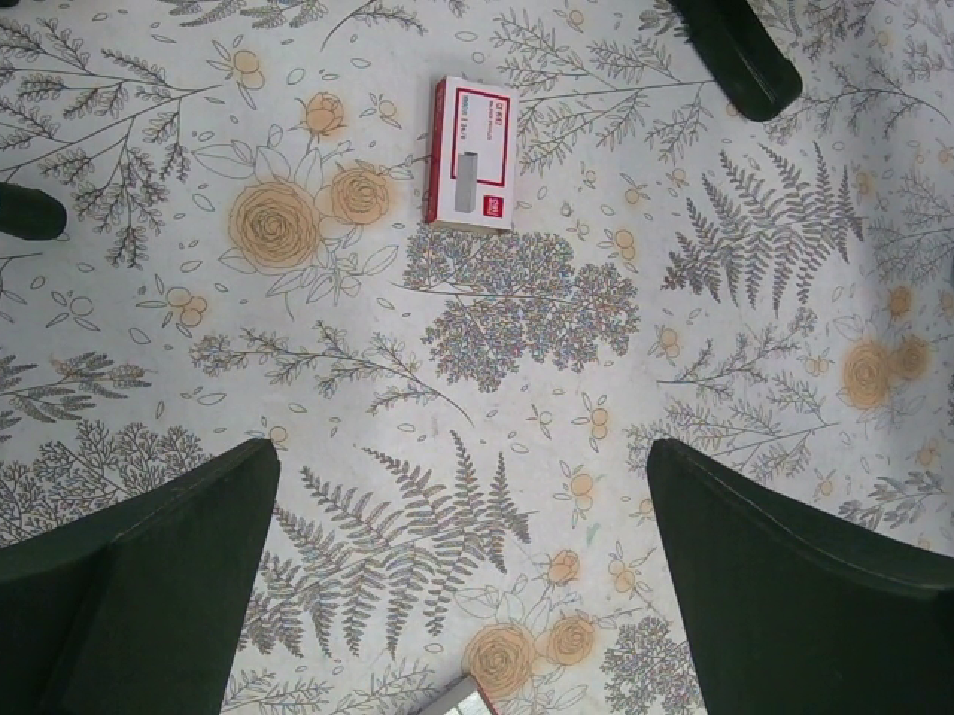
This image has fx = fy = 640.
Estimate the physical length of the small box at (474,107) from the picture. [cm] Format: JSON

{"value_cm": 6.8}

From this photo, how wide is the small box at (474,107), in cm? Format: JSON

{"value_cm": 3.9}

